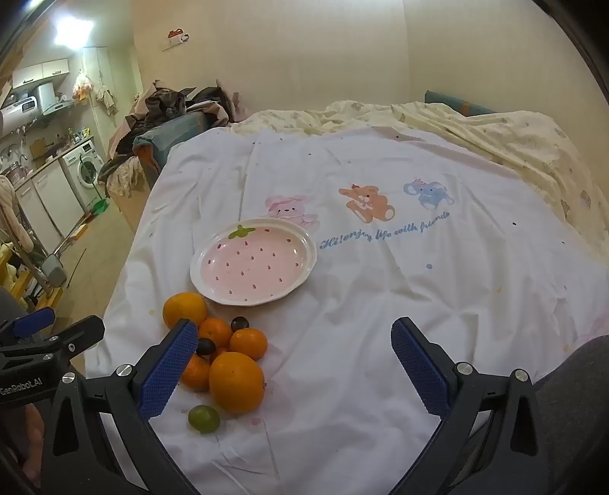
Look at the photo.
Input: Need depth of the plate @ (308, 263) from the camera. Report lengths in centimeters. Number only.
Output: 34.3
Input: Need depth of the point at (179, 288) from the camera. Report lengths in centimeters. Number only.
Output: 32.9
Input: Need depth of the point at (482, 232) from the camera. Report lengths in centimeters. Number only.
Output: 33.2
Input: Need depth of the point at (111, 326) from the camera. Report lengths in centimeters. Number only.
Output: 25.6
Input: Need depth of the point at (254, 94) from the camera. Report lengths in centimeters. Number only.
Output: 134.9
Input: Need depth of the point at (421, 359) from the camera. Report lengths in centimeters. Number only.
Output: 7.5
